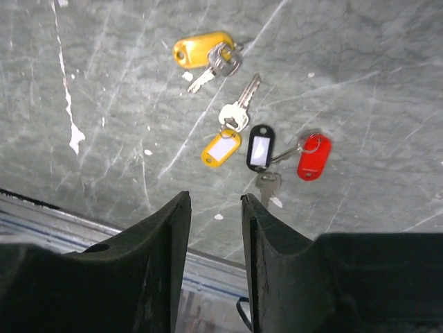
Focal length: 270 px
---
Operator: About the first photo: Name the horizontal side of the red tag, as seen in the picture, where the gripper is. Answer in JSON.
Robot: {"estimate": "left"}
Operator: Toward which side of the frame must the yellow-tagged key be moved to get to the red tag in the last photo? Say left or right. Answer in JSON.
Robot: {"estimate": "right"}
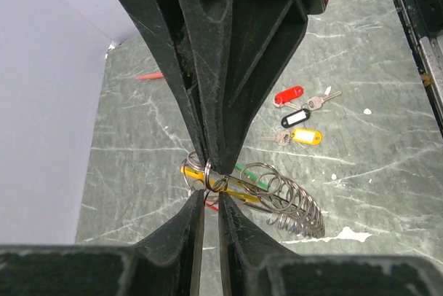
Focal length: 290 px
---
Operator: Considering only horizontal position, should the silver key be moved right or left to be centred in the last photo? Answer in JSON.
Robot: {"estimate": "left"}
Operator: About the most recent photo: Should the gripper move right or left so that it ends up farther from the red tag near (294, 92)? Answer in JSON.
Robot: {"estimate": "left"}
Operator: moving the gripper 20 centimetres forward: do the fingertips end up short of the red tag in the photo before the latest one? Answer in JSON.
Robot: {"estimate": false}
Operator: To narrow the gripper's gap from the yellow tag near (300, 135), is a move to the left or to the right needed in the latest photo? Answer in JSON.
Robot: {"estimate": "right"}
